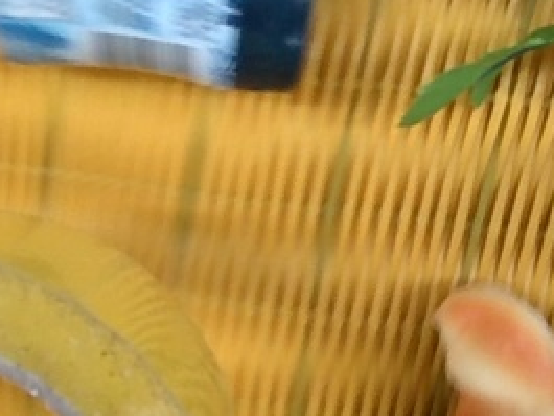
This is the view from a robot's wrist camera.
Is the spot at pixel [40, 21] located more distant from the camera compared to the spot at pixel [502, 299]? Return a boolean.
false
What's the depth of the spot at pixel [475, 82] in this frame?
~0.216 m
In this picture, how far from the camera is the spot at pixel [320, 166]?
~0.247 m
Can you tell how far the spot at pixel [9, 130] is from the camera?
~0.248 m
